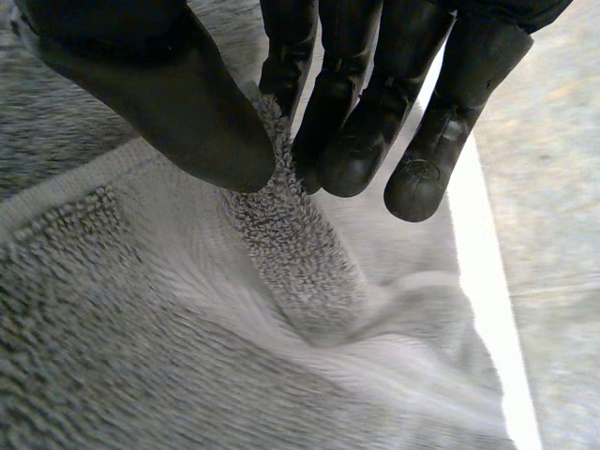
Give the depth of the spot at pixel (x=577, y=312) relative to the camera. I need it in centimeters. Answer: roughly 50.1cm
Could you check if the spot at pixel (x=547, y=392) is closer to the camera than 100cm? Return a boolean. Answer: true
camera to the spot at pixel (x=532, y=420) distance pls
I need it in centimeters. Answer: roughly 49.3cm
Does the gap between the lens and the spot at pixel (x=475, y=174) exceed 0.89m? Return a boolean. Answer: false
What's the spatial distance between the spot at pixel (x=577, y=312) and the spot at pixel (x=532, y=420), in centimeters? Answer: roughly 15.8cm
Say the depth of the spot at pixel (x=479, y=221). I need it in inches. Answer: roughly 22.7in
